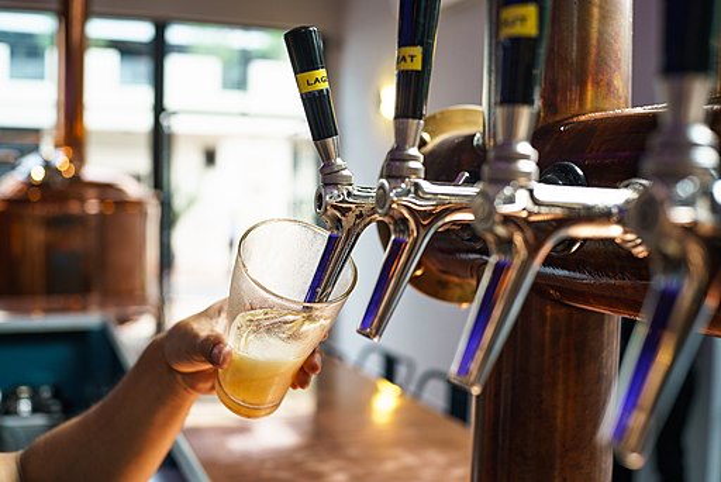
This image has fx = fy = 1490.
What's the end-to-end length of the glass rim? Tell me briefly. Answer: It measures roughly 100 mm.
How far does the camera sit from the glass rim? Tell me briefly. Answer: 1241 mm, roughly.
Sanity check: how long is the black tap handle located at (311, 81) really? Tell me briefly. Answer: That's around 79 mm.
